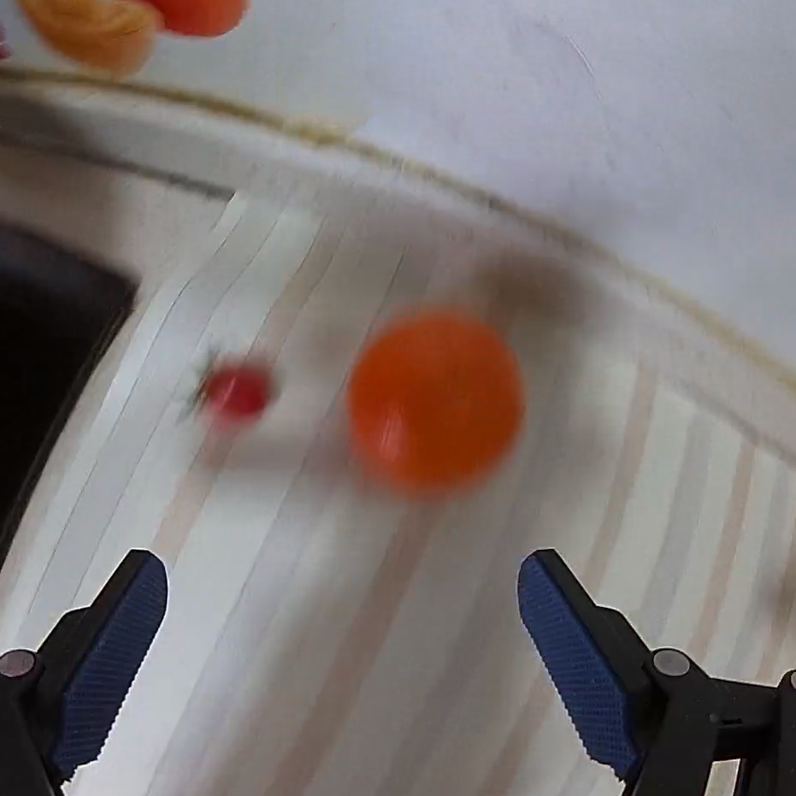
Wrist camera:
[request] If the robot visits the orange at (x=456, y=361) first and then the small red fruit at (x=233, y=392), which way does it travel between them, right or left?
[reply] left
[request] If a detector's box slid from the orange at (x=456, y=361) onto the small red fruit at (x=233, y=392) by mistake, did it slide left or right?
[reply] left
